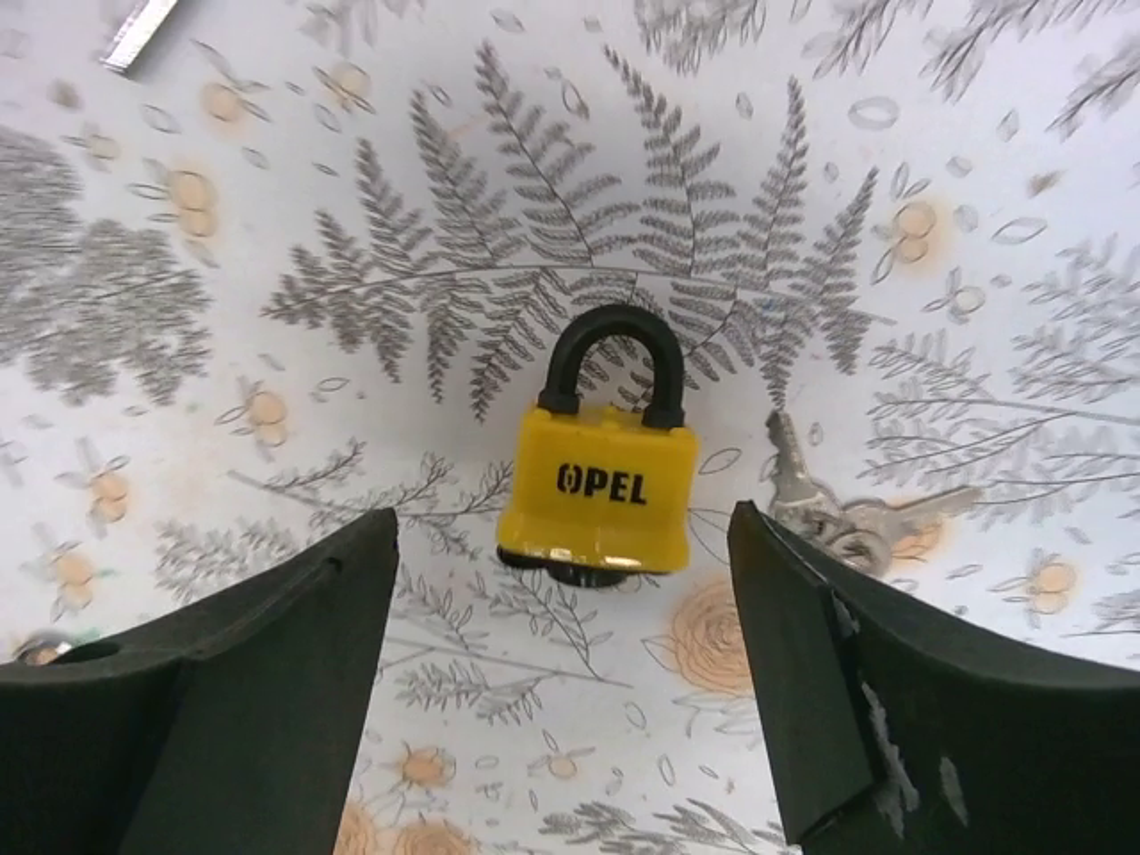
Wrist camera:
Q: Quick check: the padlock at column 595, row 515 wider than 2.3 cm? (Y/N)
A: Y
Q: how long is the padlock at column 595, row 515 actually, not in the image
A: Around 7.1 cm
